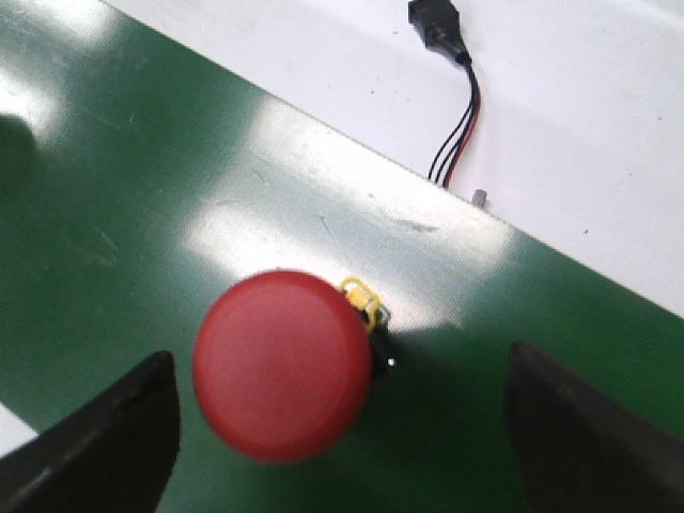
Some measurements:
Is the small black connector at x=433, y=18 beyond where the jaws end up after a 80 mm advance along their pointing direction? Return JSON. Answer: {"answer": true}
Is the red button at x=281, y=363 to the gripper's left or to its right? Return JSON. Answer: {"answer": "left"}
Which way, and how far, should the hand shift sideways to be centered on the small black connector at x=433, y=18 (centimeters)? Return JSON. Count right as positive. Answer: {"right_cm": 4.4}
